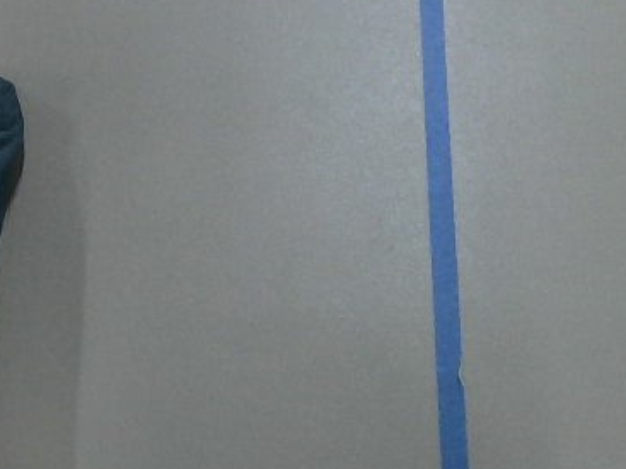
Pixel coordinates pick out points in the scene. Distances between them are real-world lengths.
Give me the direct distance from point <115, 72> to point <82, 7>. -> 3.8 cm.
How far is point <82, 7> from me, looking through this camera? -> 36.0 cm.
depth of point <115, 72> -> 34.9 cm.
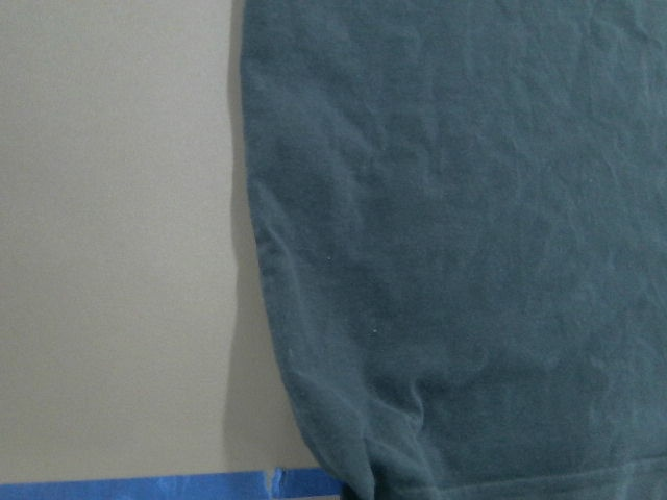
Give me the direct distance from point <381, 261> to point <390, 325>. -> 2.6 cm.
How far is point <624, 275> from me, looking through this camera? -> 24.0 cm.
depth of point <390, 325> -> 19.5 cm.
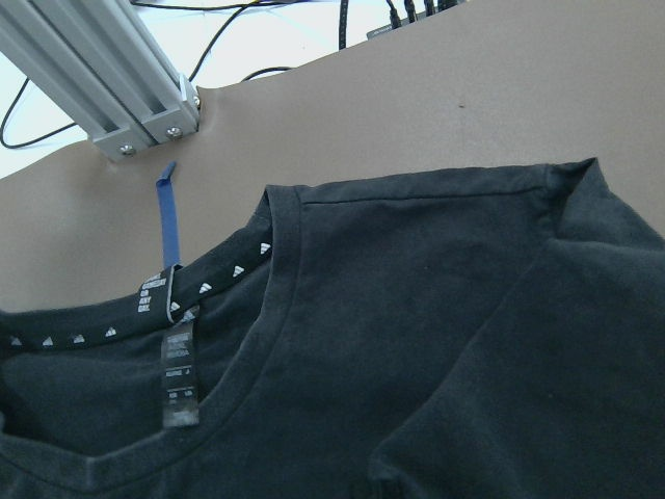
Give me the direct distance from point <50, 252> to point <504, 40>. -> 30.8 cm.
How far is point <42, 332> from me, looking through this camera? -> 26.7 cm.
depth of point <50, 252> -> 30.1 cm.
